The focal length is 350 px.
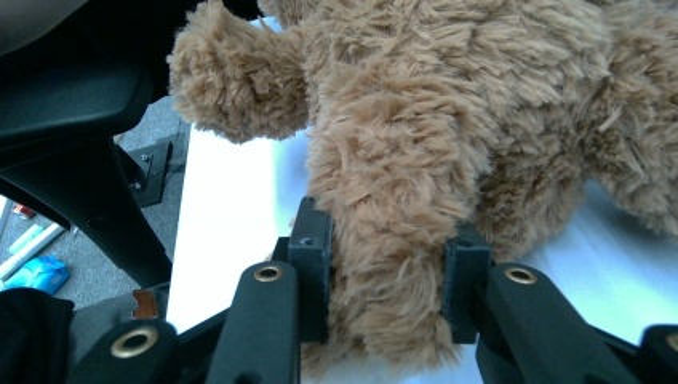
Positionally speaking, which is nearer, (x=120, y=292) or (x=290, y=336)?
(x=290, y=336)

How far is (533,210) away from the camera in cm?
13.0

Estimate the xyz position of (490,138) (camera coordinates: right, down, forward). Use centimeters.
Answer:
(3.9, -1.4, 9.0)

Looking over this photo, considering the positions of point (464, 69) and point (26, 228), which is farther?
point (26, 228)

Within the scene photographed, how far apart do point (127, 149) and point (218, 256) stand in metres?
1.484

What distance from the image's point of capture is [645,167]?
4.28 inches

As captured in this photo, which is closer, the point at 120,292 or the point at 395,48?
the point at 395,48

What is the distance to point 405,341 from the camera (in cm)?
8.3

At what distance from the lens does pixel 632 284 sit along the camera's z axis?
14.7 cm

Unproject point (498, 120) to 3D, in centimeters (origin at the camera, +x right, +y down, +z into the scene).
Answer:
(4.3, -1.9, 9.2)

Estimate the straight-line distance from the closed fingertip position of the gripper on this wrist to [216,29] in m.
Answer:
0.081

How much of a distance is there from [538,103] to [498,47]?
0.019 metres

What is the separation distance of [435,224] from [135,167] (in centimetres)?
141.9

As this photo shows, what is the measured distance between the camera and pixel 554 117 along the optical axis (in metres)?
0.101

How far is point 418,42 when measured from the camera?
9.2 centimetres

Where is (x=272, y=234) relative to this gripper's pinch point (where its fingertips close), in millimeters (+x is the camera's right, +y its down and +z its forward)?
(-46, 18, 86)

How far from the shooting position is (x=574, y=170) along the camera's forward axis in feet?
0.405

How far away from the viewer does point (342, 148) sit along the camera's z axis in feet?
0.293

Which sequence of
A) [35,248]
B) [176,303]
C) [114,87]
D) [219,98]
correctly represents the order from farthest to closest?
[35,248]
[114,87]
[176,303]
[219,98]

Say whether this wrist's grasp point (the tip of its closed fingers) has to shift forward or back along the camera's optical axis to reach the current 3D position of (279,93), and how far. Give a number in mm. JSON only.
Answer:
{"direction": "forward", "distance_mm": 35}

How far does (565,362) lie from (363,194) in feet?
0.165

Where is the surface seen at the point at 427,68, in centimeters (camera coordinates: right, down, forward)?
(2.3, -3.2, 9.0)

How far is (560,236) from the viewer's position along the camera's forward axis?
165mm

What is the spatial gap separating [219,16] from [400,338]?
0.118 metres

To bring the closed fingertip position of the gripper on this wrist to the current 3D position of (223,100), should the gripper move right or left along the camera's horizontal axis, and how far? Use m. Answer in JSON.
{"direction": "left", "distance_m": 0.053}

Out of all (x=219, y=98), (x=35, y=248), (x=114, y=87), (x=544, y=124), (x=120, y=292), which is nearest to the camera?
(x=544, y=124)

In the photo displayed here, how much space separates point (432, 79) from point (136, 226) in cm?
40.3
